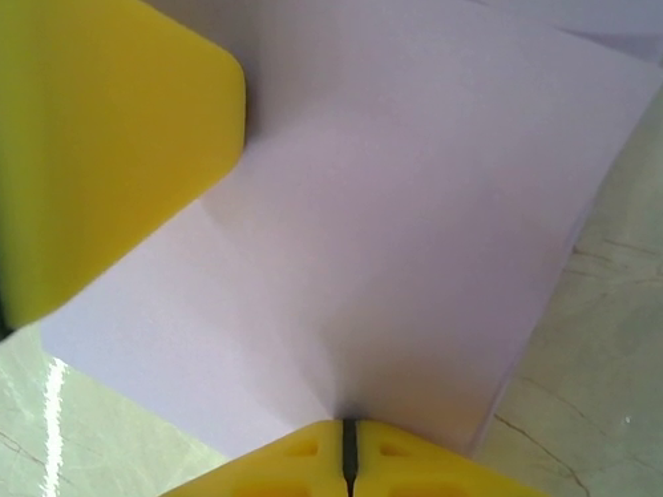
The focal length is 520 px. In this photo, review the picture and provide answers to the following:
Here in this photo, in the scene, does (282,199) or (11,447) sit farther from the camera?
(11,447)

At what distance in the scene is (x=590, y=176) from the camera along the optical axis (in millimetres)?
61

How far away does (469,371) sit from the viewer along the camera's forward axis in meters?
0.078

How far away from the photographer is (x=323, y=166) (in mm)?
76

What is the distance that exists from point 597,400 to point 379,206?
0.134ft

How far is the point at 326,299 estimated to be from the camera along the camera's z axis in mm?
84

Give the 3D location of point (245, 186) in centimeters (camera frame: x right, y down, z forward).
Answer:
(-1.4, -1.0, 8.3)

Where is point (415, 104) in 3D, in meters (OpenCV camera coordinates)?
(0.011, -0.019, 0.067)

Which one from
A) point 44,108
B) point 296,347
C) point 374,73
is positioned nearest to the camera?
point 44,108

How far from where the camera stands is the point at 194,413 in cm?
11.0

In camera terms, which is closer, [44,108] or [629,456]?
[44,108]

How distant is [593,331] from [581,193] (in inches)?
0.75

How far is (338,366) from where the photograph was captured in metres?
0.088

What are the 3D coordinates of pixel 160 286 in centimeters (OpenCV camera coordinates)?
(-3.3, 0.7, 10.0)

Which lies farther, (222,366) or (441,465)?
(222,366)

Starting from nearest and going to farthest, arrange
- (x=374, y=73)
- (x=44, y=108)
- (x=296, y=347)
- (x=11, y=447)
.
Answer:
(x=44, y=108) → (x=374, y=73) → (x=296, y=347) → (x=11, y=447)

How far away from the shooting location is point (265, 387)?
98 mm

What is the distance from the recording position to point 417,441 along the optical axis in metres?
0.081

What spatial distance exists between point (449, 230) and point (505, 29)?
0.026 m

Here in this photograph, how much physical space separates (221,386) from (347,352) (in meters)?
0.031

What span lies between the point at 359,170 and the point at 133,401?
0.080 meters

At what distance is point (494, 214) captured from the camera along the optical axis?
0.223ft
